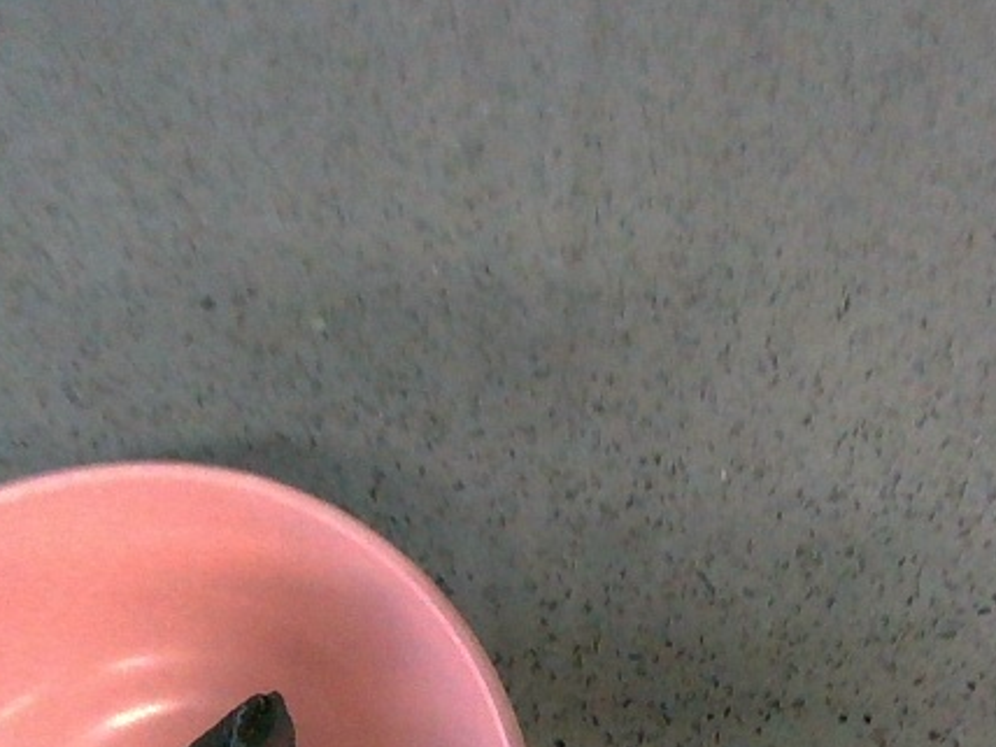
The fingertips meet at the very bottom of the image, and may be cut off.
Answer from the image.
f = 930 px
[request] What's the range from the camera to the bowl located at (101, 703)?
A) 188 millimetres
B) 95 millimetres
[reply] A
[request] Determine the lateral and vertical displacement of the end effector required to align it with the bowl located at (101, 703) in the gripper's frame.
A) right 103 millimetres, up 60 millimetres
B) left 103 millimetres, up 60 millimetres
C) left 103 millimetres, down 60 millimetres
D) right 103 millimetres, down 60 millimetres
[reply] C
